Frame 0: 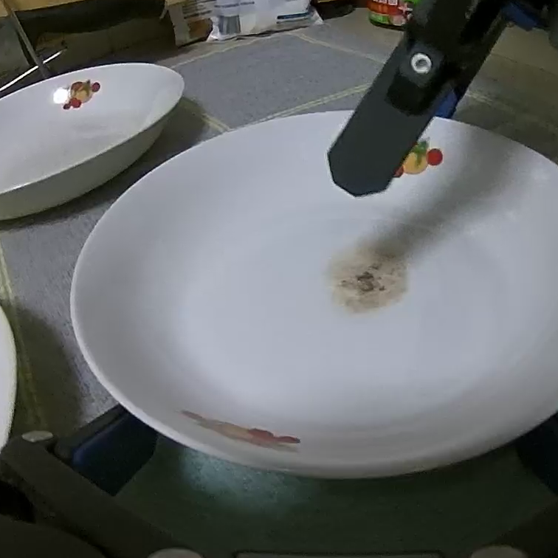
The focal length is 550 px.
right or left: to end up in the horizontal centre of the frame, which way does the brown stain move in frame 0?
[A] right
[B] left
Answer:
B
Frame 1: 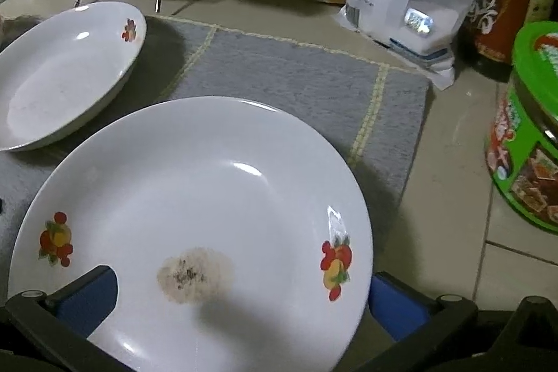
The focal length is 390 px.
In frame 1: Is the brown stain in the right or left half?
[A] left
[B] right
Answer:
A
